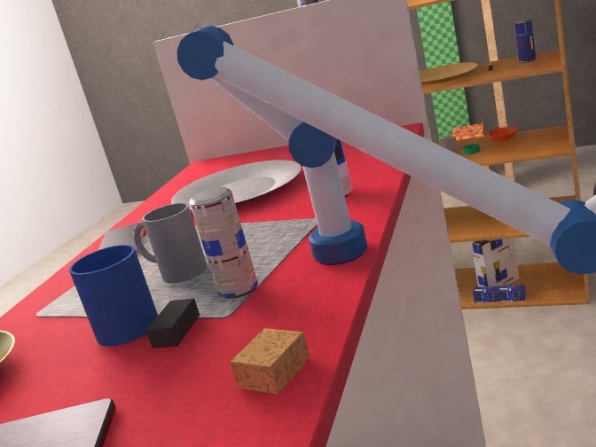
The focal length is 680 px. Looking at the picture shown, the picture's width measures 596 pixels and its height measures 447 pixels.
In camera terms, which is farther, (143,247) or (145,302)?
(143,247)

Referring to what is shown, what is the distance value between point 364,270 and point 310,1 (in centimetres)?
171.7

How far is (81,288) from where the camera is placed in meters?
0.800

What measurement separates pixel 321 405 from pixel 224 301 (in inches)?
11.11

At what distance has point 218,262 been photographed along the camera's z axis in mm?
843

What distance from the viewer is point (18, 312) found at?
100.2cm

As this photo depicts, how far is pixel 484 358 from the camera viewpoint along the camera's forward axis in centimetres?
215.9

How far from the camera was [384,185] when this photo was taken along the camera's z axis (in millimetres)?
1137

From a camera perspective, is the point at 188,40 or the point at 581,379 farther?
the point at 581,379

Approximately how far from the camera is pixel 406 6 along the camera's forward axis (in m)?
1.388

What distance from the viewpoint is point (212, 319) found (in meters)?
0.826

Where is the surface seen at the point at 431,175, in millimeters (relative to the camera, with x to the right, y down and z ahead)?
(141, -51, 722)

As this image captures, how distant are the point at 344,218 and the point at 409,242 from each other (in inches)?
28.94

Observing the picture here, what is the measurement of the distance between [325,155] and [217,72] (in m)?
0.162

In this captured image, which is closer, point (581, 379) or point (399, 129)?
point (399, 129)

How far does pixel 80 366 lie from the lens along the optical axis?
0.795 m

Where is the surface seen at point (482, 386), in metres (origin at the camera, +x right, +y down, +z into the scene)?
(0.551, 0.485, 2.033)
